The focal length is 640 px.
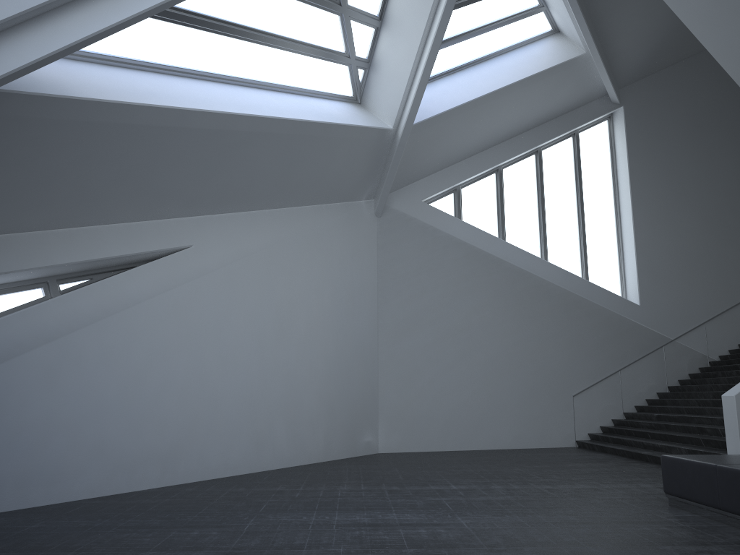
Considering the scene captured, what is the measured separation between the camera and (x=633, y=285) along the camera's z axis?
1786cm

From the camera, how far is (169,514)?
7022 mm

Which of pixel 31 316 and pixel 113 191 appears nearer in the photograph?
pixel 31 316

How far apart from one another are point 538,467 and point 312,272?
5668 millimetres

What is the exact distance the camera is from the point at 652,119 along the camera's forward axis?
62.0 feet

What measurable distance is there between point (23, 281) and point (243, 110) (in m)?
4.00

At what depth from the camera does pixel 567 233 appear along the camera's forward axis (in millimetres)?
17998

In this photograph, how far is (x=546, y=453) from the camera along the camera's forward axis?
566 inches

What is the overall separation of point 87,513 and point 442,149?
11492 millimetres

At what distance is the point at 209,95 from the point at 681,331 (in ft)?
47.4

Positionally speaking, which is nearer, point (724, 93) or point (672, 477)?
point (672, 477)

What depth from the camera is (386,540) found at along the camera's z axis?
5.70m

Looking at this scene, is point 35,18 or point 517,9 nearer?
point 35,18

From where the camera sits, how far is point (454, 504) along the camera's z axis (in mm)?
7617

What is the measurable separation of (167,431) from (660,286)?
556 inches

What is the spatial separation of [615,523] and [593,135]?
48.4 feet

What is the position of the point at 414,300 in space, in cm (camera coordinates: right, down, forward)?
(108, 55, 1555)

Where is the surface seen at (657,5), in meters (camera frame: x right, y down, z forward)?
(7.41, -7.00, 16.49)

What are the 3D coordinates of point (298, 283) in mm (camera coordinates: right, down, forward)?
(-1404, 120, 12515)

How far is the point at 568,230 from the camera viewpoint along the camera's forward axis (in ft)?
59.2

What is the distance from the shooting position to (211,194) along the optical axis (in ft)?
34.5

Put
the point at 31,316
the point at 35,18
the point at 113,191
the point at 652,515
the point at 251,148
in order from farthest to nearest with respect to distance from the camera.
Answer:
the point at 251,148
the point at 113,191
the point at 31,316
the point at 652,515
the point at 35,18

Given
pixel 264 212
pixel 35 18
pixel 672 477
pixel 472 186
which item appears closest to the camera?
pixel 35 18
